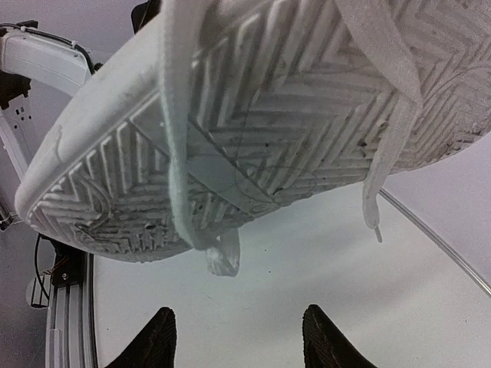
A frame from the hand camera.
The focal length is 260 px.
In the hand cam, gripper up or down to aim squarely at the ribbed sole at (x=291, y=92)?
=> Up.
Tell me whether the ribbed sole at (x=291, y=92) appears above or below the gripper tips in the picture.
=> Above.
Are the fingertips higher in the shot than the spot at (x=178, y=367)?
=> Yes.
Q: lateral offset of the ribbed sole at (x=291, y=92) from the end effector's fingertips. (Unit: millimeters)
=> Right 9 mm.
